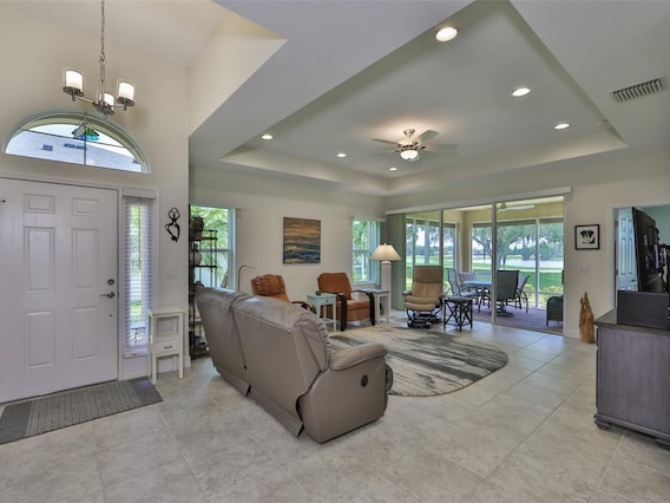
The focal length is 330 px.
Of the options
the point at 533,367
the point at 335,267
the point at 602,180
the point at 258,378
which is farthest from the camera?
the point at 335,267

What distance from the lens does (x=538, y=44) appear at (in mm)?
2740

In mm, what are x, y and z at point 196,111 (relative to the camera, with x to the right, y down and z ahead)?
(-1578, -1588, 3756)

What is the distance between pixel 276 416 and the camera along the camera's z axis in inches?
105

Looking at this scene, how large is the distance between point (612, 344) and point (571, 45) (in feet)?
7.22

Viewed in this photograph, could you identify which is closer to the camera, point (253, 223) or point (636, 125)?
point (636, 125)

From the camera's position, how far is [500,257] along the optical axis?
686 cm

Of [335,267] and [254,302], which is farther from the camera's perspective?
[335,267]

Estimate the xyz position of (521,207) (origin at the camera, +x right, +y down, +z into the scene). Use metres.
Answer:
(3.80, -0.90, 6.94)

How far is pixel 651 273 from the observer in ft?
9.76

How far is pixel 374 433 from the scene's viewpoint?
2531 millimetres

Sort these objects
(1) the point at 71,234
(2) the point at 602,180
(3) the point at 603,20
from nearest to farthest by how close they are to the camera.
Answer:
(3) the point at 603,20
(1) the point at 71,234
(2) the point at 602,180

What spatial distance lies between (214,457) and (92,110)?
3.48m

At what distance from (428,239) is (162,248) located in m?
5.83

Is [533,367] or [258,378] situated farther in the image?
[533,367]

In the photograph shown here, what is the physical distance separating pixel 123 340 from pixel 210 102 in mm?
2704

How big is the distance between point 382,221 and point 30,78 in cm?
645

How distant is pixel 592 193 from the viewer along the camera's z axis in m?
5.27

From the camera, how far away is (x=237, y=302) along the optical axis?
9.29 ft

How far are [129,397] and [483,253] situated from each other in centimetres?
695

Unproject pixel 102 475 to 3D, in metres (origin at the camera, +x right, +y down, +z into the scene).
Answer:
(-1.45, 1.39, 2.04)

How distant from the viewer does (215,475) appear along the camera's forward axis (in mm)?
2044

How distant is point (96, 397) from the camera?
3.11m
